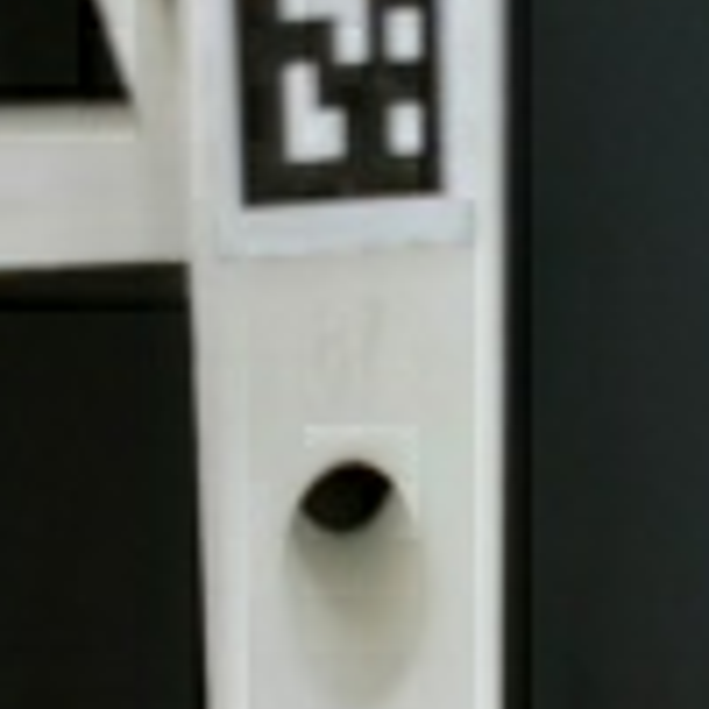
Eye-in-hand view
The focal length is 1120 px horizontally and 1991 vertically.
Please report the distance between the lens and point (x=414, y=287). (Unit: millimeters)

111

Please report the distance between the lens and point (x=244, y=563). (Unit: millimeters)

114

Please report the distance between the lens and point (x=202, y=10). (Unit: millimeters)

107

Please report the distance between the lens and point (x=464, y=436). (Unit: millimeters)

113

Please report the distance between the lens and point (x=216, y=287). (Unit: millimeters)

110

